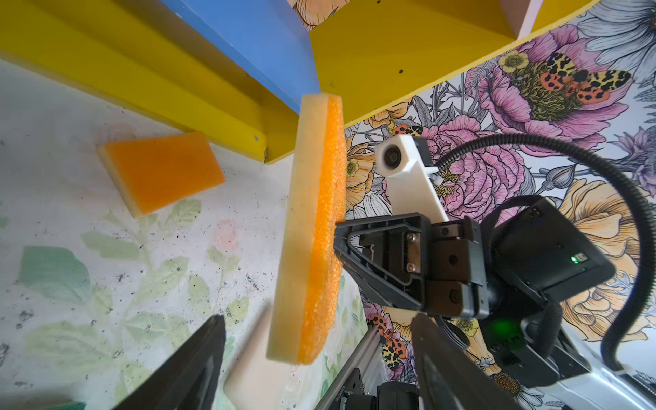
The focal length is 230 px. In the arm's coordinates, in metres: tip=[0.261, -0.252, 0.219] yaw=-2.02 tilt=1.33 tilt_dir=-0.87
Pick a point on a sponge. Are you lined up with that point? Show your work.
Sponge: at (311, 265)
Spot straight below the gripper: (311, 331)
Offset right in the picture ≈ -0.010 m
Offset up in the picture ≈ 0.022 m
Picture right, in the arm's axes = (cos(yaw), sin(yaw)) = (cos(-2.02), sin(-2.02)) = (-0.434, -0.901)
Picture up, in the arm's axes = (-sin(yaw), cos(yaw)) = (0.901, -0.434)
Move = offset right × picture right + offset up × picture up = -0.010 × (-0.434, -0.901) + 0.022 × (0.901, -0.434) = (0.024, -0.001) m
New position = tip + move = (0.261, -0.252) + (0.024, -0.001) = (0.285, -0.253) m
Length of the move = √(0.024² + (-0.001)²) = 0.024 m
Lined up (within 0.02 m)? 0.024 ≥ 0.02, so no
